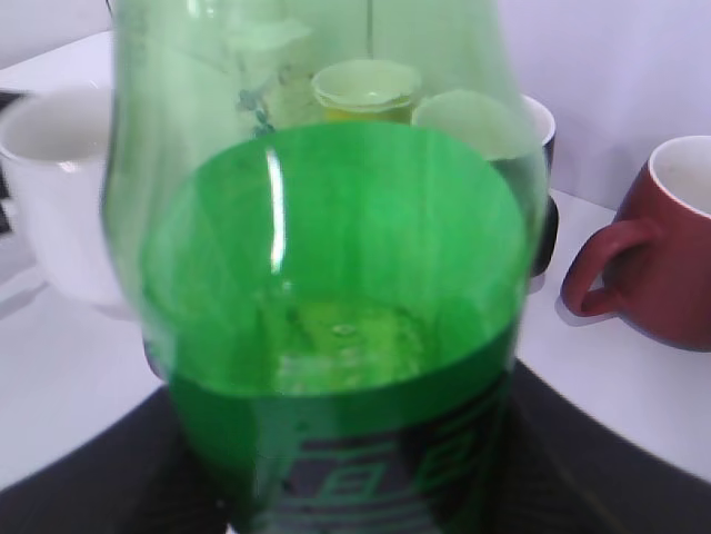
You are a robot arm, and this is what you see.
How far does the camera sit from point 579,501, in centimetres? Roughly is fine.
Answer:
approximately 6 centimetres
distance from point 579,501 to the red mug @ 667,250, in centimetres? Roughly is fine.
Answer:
approximately 23 centimetres
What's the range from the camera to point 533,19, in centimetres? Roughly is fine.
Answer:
approximately 34 centimetres
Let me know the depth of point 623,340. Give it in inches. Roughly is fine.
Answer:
approximately 11 inches
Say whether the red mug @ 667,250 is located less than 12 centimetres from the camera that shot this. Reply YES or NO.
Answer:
NO
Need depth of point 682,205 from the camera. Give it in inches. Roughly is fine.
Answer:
approximately 9 inches
